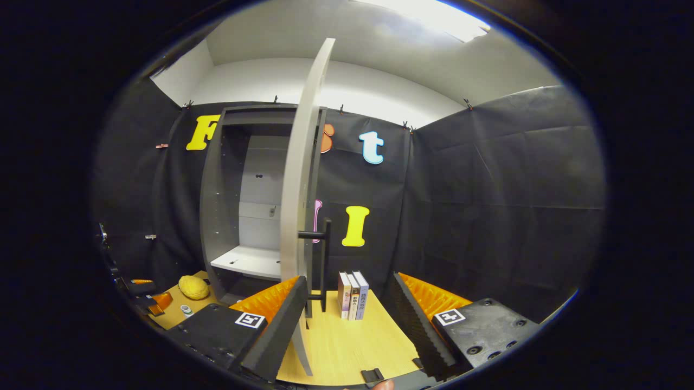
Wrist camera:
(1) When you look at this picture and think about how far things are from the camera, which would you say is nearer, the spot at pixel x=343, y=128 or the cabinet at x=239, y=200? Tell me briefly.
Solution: That's the cabinet at x=239, y=200.
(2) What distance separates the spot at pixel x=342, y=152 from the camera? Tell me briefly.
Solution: It's roughly 116 centimetres from the lens.
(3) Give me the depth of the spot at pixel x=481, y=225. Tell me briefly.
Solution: Its depth is about 70 centimetres.
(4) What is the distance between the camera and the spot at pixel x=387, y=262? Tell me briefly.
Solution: The depth is 133 centimetres.
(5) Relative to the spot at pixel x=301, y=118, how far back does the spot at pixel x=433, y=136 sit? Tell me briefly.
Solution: 95 centimetres behind.
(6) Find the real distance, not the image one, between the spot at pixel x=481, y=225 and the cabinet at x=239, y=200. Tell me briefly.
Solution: 132 centimetres
